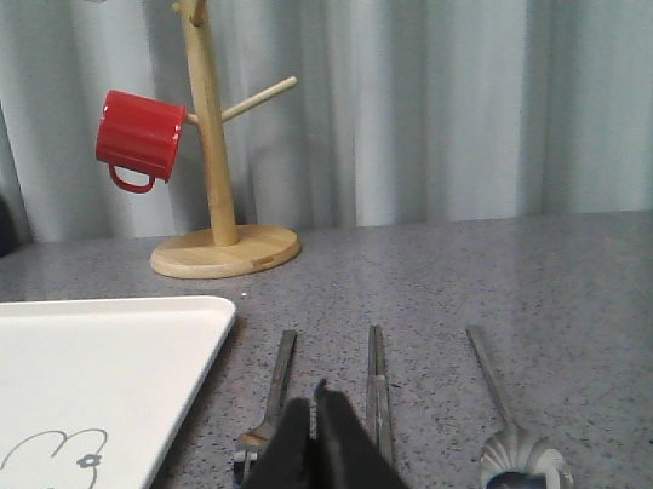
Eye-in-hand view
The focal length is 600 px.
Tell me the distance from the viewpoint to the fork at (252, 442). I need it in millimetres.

273 mm.

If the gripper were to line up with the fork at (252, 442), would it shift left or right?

Left.

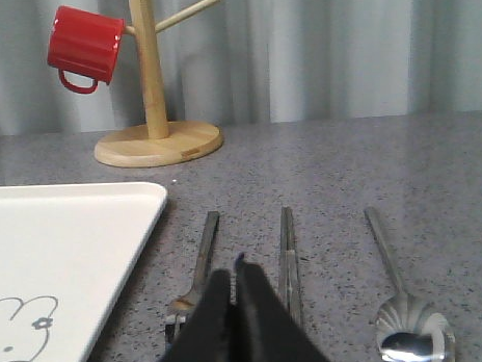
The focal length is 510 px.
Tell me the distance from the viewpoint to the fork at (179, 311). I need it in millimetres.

274 mm.

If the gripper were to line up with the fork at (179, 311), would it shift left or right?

Left.

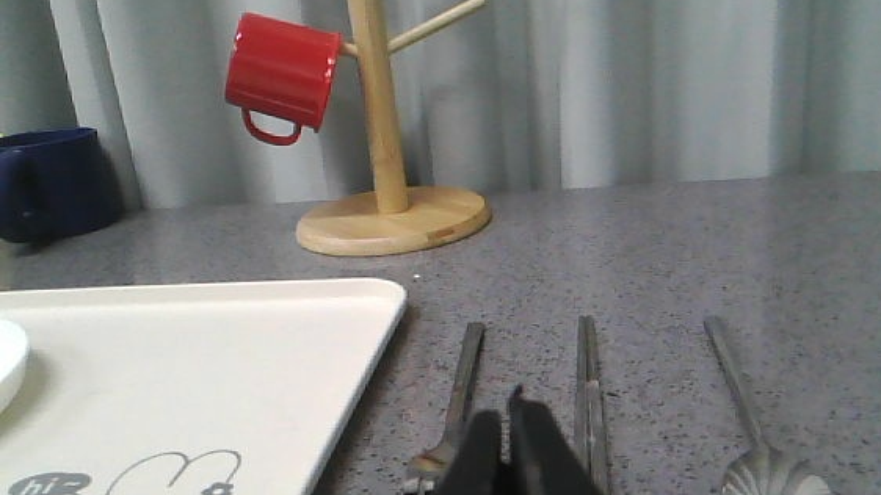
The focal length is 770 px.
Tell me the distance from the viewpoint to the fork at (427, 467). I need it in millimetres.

272 mm.

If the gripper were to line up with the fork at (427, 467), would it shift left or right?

Left.

